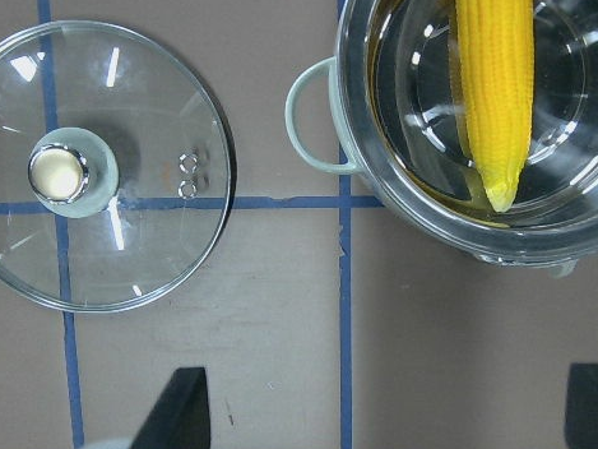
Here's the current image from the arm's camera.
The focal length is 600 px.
(1) Next: the point at (170, 222) or the point at (541, 157), which is closer to the camera?
Solution: the point at (541, 157)
(2) Find the corn and give the pixel.
Solution: (495, 60)
(3) Estimate the camera's range to the point at (523, 162). In centimetres, please.
Solution: 41.5 cm
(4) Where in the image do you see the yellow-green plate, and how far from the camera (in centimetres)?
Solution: not in view
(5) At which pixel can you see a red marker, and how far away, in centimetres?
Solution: no red marker in view
